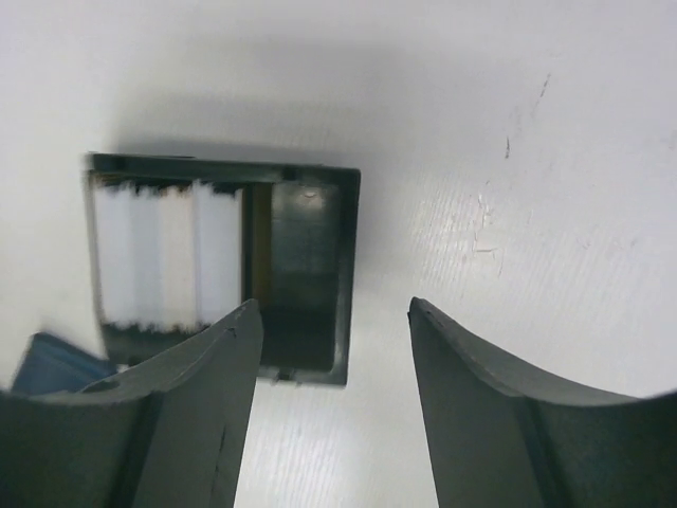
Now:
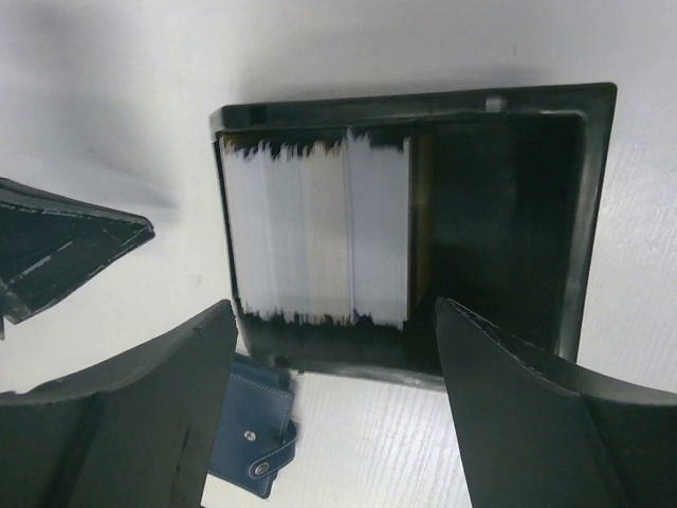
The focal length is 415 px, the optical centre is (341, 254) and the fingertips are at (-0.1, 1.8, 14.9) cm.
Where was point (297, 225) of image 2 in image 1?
[153, 251]
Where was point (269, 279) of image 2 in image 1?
[128, 294]
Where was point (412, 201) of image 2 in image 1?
[244, 236]
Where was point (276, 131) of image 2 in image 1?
[138, 177]
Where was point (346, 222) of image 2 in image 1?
[193, 250]
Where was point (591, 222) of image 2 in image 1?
[350, 262]
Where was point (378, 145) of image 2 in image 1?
[217, 193]
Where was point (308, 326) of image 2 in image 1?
[158, 334]
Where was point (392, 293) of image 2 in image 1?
[228, 307]
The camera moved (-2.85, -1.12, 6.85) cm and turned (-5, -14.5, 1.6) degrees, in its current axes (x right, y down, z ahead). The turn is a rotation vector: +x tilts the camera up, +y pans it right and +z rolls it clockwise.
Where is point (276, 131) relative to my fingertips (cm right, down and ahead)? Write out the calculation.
In image 1: (138, 177)
Lens distortion: too large to triangulate
Depth by eye ≈ 17.5 cm
Right of the camera = (x - centre x) · depth / focal length = (276 - 341) · 17.5 / 415 = -2.7 cm
Down from the camera = (y - centre y) · depth / focal length = (131 - 254) · 17.5 / 415 = -5.2 cm
Offset = (right, down, depth) - fingertips = (-2.7, -5.2, 17.5) - (-0.1, 1.8, 14.9) = (-2.6, -7.0, 2.6) cm
Between the fingers? no
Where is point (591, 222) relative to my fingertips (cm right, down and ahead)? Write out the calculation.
In image 1: (350, 262)
Lens distortion: small
With the camera's turn undone = (350, 262) rotated by (5, 14.5, -1.6) degrees = (458, 223)
Shift in x = 458 - 591 = -133 px
Pixels from centre = 458 - 341 = 117 px
Depth = (focal length · move right - pixels from centre · move ahead) / shift = (415 · (-2.85) - 117 · 6.85) / (-133) = (-1182.75 - 801.45) / (-133) = -1984.2 / (-133) = 14.9 cm
Right of the camera = (x - centre x) · depth / focal length = (591 - 341) · 14.9 / 415 = 9.0 cm
Down from the camera = (y - centre y) · depth / focal length = (222 - 254) · 14.9 / 415 = -1.1 cm
Offset = (right, down, depth) - fingertips = (9.0, -1.1, 14.9) - (-0.1, 1.8, 14.9) = (9.1, -2.9, 0.0) cm
Between the fingers? no
